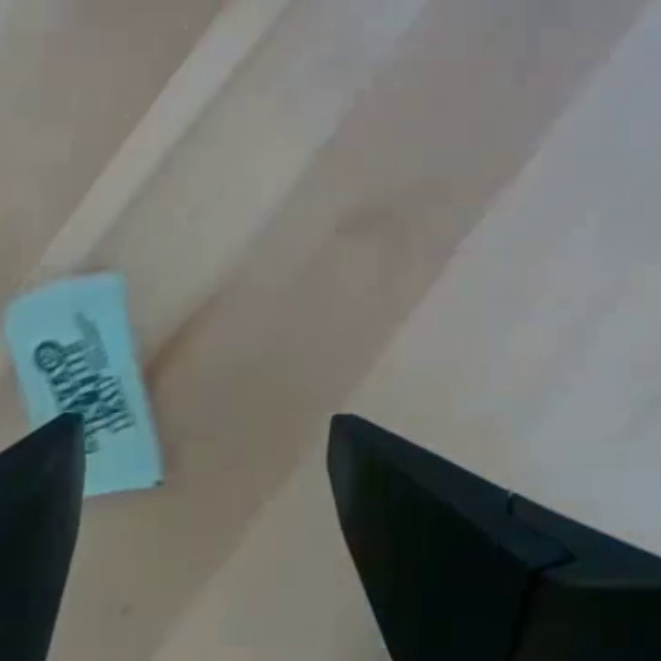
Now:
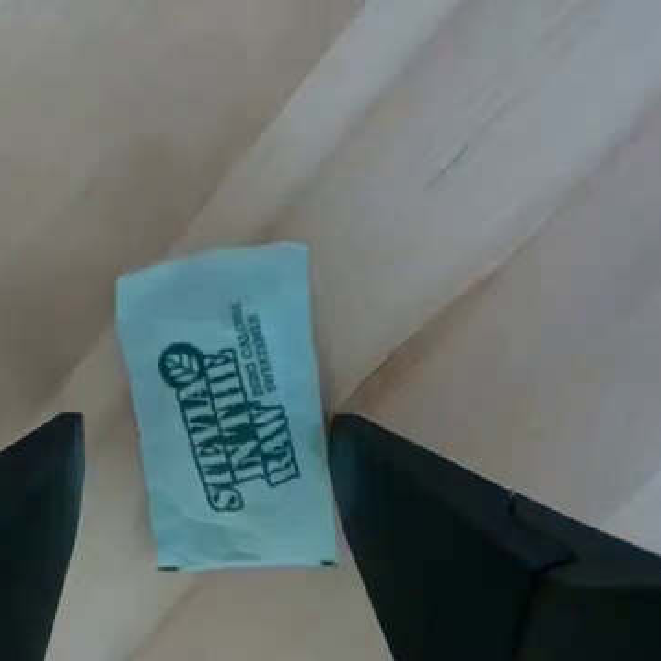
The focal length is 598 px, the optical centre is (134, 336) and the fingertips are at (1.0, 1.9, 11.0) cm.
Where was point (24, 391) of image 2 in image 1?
out of view
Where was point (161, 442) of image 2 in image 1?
[42, 410]
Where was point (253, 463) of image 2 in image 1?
[99, 417]
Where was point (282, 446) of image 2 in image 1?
[118, 403]
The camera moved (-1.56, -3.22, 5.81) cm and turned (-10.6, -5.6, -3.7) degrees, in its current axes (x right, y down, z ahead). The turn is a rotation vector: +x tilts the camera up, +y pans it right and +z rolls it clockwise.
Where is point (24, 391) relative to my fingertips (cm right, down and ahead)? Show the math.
Same point in image 1: out of view, so can't triangulate
Estimated depth ≈ 11.2 cm
Right of the camera = (x - centre x) · depth / focal length = (24 - 134) · 11.2 / 598 = -2.1 cm
Down from the camera = (y - centre y) · depth / focal length = (391 - 336) · 11.2 / 598 = 1.0 cm
From the fingertips = (right, down, depth) - fingertips = (-2.1, 1.0, 11.2) - (1.0, 1.9, 11.0) = (-3.1, -0.9, 0.2) cm
Is that point where the fingertips would close? maybe
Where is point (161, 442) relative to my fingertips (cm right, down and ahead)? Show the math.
Same point in image 1: (42, 410)
Lens distortion: small
With the camera's turn undone = (42, 410) rotated by (10.6, 5.6, 3.7) degrees = (101, 295)
Shift in y = 295 - 442 = -147 px
Pixels from centre = 295 - 336 = -41 px
Depth = (focal length · move down - pixels from centre · move ahead) / shift = (598 · (-3.22) - (-41) · 5.81) / (-147) = (-1925.56 - (-238.21)) / (-147) = -1687.35 / (-147) = 11.5 cm
Right of the camera = (x - centre x) · depth / focal length = (161 - 134) · 11.5 / 598 = 0.5 cm
Down from the camera = (y - centre y) · depth / focal length = (442 - 336) · 11.5 / 598 = 2.0 cm
From the fingertips = (right, down, depth) - fingertips = (0.5, 2.0, 11.5) - (1.0, 1.9, 11.0) = (-0.5, 0.1, 0.5) cm
Is that point where the fingertips would close? yes
